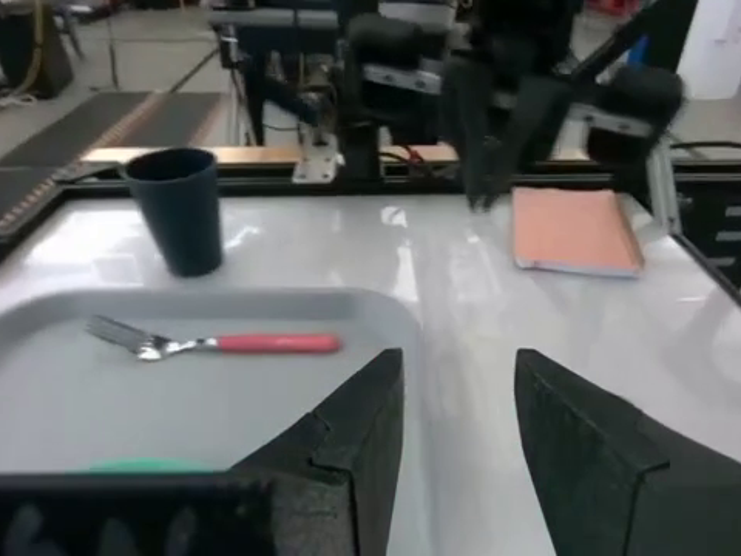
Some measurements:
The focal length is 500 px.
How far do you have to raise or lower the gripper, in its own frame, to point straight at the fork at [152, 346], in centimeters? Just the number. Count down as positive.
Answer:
13.2
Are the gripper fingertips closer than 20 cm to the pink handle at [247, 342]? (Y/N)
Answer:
N
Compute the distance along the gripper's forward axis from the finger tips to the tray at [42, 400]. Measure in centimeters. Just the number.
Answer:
21.2
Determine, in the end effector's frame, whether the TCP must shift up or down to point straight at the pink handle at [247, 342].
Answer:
down
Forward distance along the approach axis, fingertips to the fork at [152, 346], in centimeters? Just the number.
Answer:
26.6
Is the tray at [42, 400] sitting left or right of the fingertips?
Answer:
left
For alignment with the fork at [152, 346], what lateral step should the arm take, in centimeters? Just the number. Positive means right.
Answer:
-22.6
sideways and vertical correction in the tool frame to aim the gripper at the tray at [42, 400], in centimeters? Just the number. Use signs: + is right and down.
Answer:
(-28.2, 14.8)
